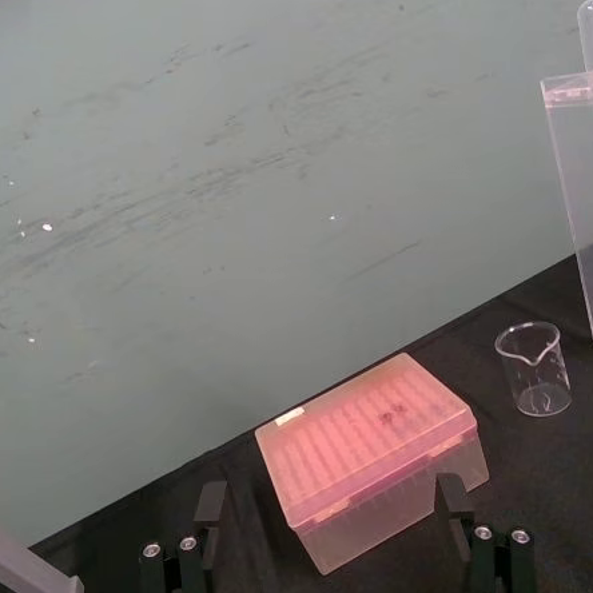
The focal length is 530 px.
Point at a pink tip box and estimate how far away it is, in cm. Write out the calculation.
Pixel: (370, 458)
Edge pixels: (281, 507), (470, 406)
Apparent size = √((470 - 281)² + (507 - 406)²) = 214 px
True size ≈ 11.4 cm
Distance = focal length × true size / apparent size = 530 × 11.4 / 214 = 28.2 cm
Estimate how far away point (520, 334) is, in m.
0.319
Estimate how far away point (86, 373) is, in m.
0.628
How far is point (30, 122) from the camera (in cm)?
53.5
